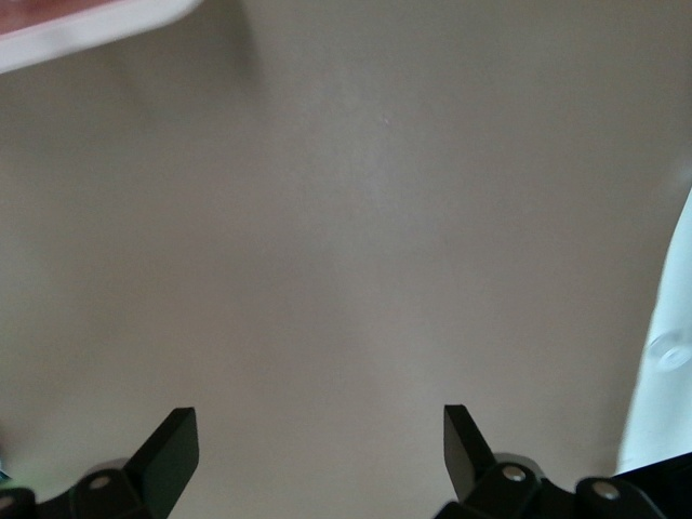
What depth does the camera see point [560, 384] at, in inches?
About 27.2 inches from the camera.

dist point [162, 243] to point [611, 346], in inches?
Best guess: 26.4 inches.

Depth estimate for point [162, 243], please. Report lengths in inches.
That's 17.3 inches.

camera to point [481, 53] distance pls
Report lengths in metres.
0.391 metres, roughly.

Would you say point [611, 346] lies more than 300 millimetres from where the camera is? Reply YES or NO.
YES

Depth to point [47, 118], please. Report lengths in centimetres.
It's 35.9 centimetres away.

